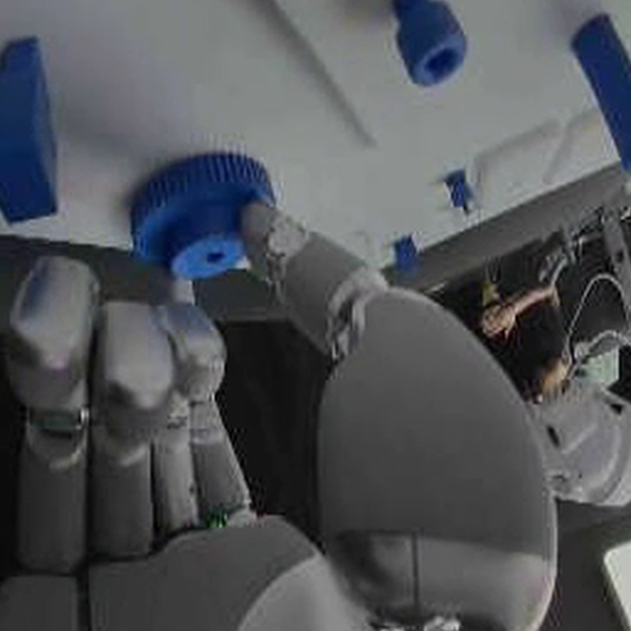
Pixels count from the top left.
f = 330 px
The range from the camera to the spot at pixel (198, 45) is 65mm.
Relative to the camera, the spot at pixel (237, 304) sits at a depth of 329mm.
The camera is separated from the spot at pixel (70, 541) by 57mm.
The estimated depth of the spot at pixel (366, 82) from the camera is 85mm.
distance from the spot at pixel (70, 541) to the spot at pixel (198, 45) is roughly 101mm
